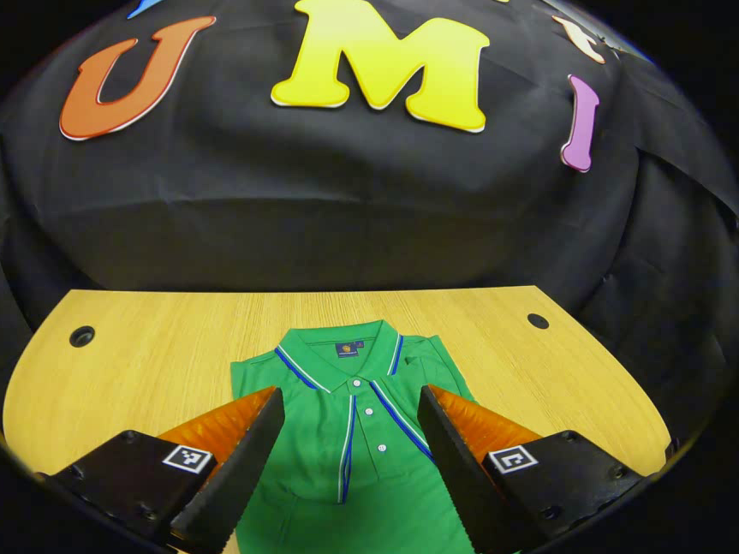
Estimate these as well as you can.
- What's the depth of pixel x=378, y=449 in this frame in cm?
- 21.8 cm
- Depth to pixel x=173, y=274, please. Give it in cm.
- 38.1 cm
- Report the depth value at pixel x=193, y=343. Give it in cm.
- 30.7 cm
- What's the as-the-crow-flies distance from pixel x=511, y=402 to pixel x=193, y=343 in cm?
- 43.3 cm
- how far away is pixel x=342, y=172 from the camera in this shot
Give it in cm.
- 37.6 cm
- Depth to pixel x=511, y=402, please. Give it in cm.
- 28.5 cm
